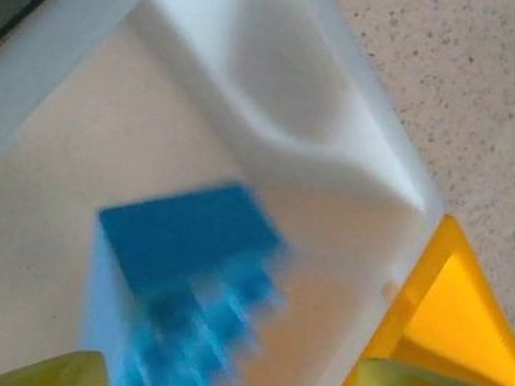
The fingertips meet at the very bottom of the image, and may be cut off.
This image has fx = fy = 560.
Q1. fingers -> the white bin @ (322, 125): lateral, vertical, depth?
A1. right 2.6 cm, up 1.5 cm, forward 8.2 cm

